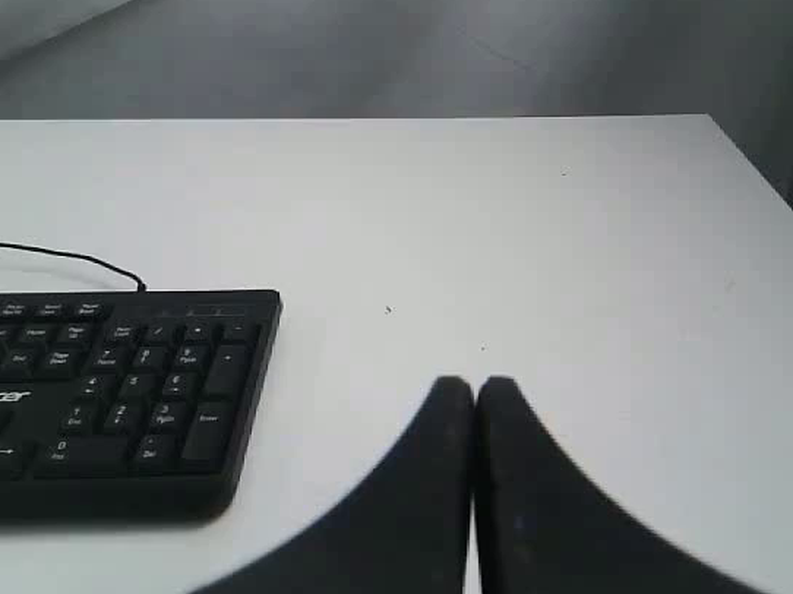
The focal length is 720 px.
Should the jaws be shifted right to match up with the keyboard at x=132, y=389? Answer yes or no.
no
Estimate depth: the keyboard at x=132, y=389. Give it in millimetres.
340 mm
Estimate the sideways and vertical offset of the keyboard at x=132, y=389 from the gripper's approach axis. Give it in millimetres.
156 mm to the left / 100 mm down
